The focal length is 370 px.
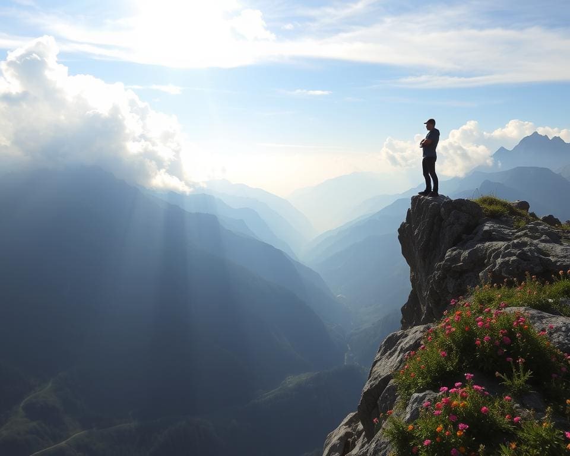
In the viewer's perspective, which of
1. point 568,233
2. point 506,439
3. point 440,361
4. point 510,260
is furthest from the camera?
point 568,233

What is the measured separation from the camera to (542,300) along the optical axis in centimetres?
1053

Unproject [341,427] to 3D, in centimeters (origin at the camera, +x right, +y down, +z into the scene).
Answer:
(364, 1296, 2389)

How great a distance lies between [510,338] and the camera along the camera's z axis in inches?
328

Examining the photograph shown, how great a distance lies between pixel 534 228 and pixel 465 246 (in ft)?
10.9

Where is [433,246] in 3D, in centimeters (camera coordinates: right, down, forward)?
(864, 109, 2148)

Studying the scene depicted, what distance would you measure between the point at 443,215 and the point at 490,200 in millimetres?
4147

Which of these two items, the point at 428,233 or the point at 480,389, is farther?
the point at 428,233

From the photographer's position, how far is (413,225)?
24.2m

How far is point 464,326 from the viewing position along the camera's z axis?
28.6ft

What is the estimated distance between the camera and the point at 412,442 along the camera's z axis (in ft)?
23.4

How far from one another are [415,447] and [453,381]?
2350 mm

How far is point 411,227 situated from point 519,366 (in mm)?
18078

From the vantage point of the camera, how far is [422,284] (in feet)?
75.0

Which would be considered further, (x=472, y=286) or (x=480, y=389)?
(x=472, y=286)

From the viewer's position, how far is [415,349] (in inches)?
540

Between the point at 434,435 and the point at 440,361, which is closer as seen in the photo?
the point at 434,435

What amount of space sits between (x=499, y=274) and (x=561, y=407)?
7.86 metres

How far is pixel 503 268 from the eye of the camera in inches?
559

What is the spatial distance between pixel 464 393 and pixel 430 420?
0.82m

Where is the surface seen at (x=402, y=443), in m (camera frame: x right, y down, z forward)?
(2.36, 4.32, 7.38)

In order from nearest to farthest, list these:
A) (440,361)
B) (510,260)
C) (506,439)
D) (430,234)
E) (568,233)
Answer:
(506,439) < (440,361) < (510,260) < (568,233) < (430,234)

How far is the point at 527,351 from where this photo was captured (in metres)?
7.98
